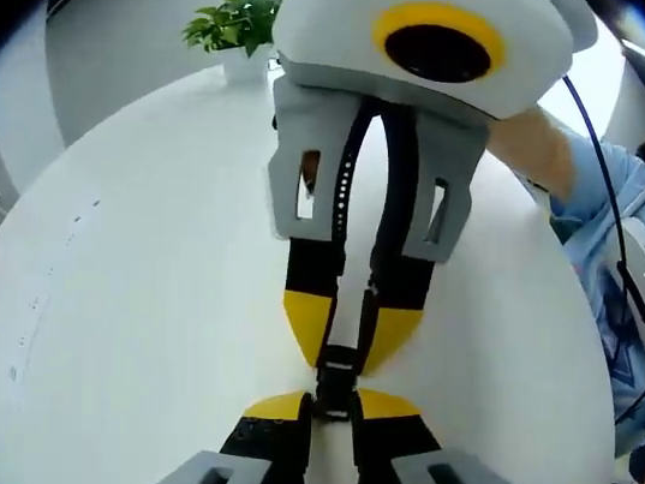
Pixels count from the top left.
the small black plastic buckle breadth - 2.0 centimeters
